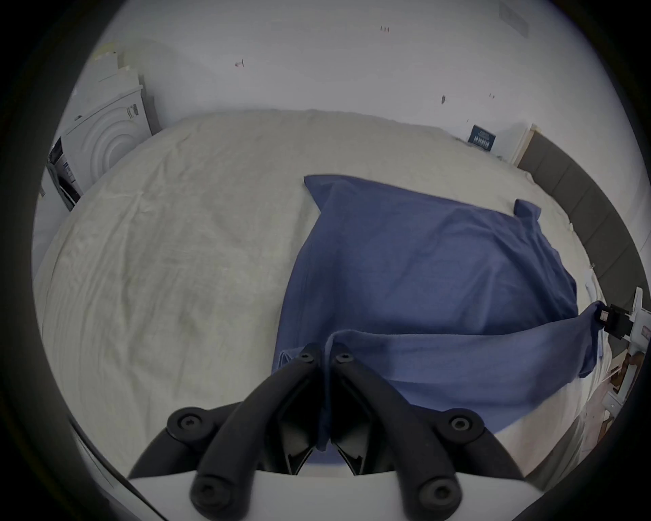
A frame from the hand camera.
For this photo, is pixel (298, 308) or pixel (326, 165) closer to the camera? Pixel (298, 308) is nearer the lens.
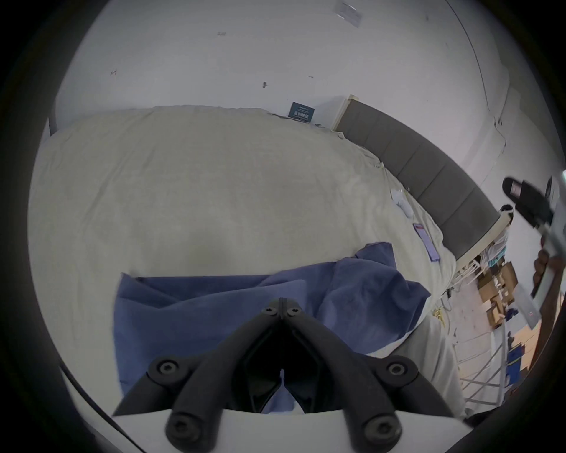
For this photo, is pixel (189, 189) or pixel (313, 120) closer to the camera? Pixel (189, 189) is nearer the lens.
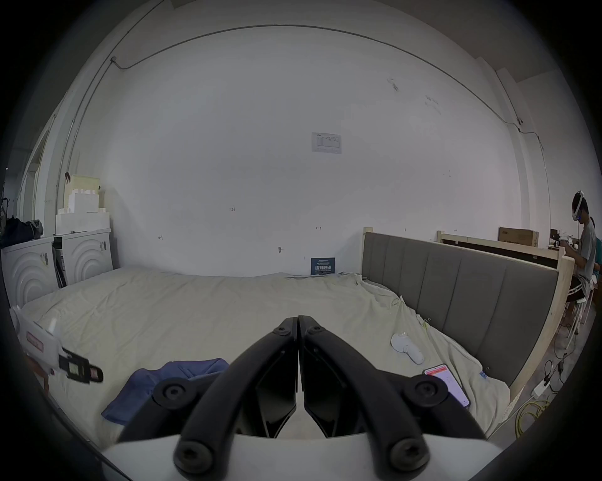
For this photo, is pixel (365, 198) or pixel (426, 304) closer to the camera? Pixel (426, 304) is nearer the lens.
